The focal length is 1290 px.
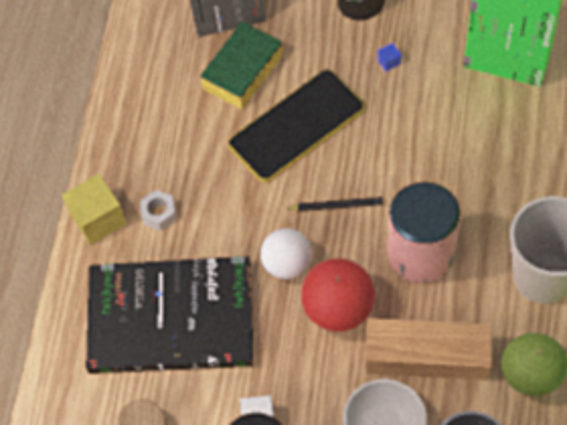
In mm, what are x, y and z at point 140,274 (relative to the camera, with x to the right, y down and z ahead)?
(-163, 70, 1473)

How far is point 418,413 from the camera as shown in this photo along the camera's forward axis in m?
1.380

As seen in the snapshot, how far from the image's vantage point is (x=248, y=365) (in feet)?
4.688

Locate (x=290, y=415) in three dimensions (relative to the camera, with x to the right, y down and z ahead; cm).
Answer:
(0.8, 22.2, 140.6)

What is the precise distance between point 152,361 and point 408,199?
0.330m

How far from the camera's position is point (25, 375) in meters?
1.445

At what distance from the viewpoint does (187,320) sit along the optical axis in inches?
56.81

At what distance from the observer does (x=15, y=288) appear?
7.817 feet

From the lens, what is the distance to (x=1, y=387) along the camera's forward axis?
2.293 metres

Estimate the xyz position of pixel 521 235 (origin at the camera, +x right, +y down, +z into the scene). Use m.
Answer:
(0.255, 0.026, 1.422)

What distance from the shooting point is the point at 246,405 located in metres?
1.379

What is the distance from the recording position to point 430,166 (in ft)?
5.037

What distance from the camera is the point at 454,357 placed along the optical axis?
4.538ft
